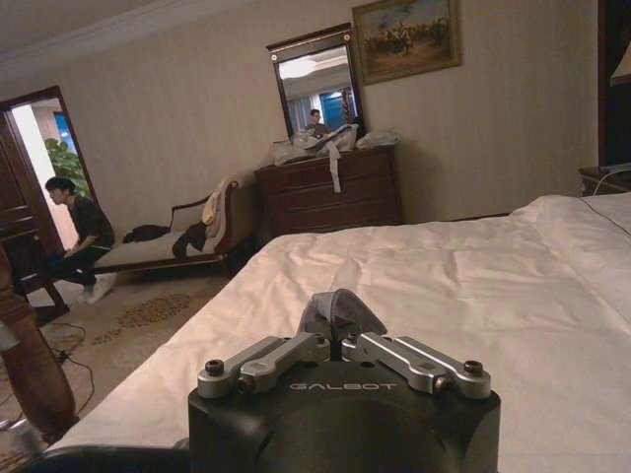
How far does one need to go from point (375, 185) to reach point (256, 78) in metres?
1.556

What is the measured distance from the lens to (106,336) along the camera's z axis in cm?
277.7

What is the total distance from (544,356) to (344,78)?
314.8cm

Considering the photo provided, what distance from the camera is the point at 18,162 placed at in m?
4.441

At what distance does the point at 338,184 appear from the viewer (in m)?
3.150

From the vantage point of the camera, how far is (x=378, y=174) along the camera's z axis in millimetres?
3089

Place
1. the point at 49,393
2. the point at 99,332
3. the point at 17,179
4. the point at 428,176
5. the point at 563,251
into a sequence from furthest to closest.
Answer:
the point at 17,179
the point at 428,176
the point at 99,332
the point at 563,251
the point at 49,393

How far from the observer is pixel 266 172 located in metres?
3.303

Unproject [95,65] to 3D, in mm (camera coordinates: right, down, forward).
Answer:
(-2218, -1790, 3926)

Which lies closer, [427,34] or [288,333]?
[288,333]

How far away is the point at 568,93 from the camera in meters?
3.057

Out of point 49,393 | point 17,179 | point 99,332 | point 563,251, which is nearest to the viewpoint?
point 49,393

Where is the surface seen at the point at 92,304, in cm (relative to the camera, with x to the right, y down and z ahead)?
(-201.4, 60.4, 352.6)

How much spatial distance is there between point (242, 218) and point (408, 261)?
2374 mm

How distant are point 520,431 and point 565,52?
135.53 inches

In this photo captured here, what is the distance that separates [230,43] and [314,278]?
10.139ft

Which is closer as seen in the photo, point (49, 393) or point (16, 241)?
point (49, 393)

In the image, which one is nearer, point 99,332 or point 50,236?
point 99,332

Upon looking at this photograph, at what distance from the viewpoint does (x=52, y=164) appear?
4.636 metres

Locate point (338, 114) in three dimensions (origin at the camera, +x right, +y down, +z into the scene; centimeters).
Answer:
(24.9, -112.3, 347.0)

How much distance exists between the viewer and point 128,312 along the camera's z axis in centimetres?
313.9

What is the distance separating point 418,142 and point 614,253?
2.708 metres

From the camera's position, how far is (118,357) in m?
2.422
